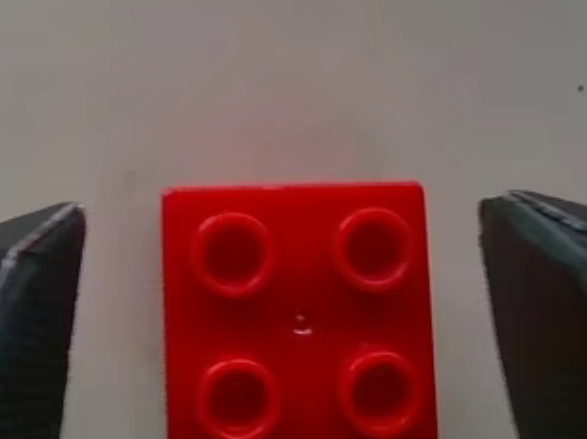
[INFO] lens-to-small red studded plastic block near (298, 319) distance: 98 mm.
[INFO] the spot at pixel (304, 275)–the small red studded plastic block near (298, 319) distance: 6 mm.
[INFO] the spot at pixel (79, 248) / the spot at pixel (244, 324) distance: 23 mm.
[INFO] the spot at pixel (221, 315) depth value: 96 mm.
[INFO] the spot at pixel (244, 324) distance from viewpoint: 97 mm.
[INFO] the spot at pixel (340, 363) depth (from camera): 99 mm.
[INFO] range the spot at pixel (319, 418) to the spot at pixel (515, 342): 25 mm.
